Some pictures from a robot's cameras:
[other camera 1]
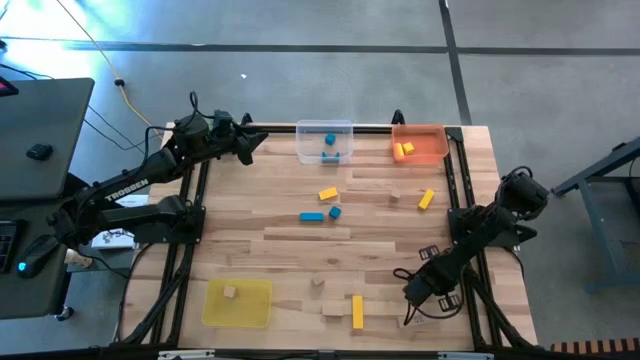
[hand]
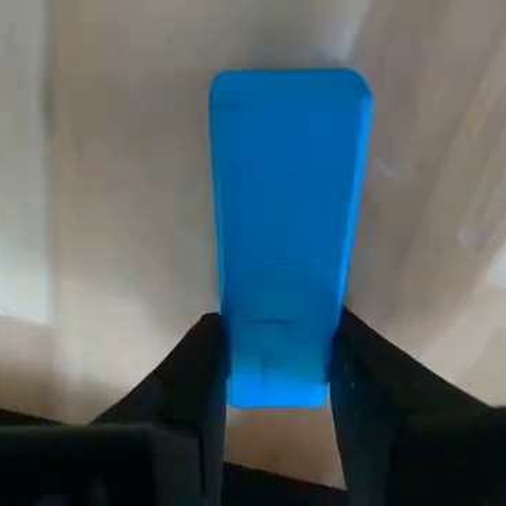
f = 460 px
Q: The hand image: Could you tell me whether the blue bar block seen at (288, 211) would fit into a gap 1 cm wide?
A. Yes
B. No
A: B
